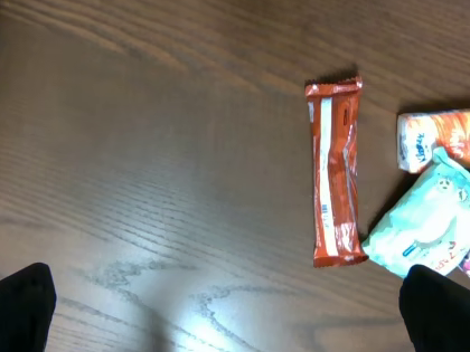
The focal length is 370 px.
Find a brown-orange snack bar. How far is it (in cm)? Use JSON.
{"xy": [334, 98], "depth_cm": 33.6}
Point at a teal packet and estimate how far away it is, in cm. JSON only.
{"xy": [426, 232], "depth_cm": 32.6}
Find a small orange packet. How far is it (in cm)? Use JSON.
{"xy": [453, 129], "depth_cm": 32.6}
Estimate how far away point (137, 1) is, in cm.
34.1
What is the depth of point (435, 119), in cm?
32.7
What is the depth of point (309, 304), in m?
0.369
